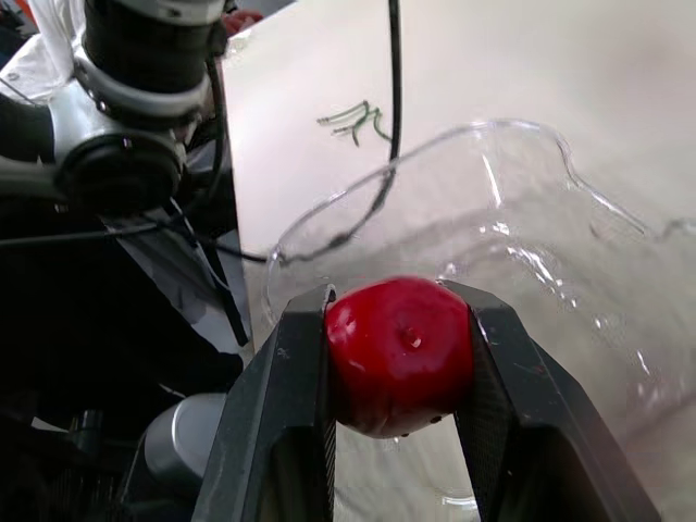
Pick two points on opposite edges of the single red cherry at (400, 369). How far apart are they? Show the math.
Actual size ≈ 2.9 cm
Opposite edges: (395, 278), (405, 436)
Size in pixels = √((405 − 395)² + (436 − 278)²) = 158 px
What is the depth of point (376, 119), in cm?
37.9
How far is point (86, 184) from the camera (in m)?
0.23
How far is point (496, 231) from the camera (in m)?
0.26
